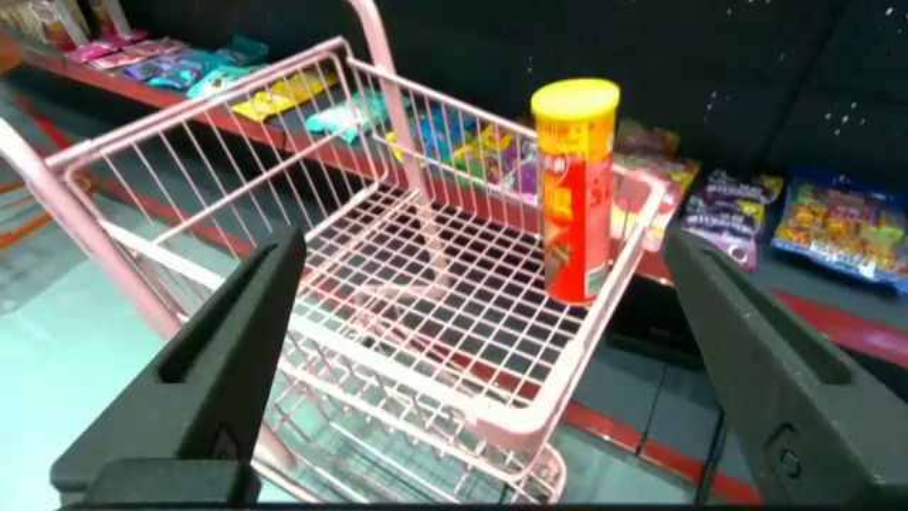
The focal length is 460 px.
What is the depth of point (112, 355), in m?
1.24
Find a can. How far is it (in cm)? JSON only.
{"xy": [578, 192], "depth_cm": 40.2}
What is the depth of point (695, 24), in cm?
73.2
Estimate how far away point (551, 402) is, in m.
0.30
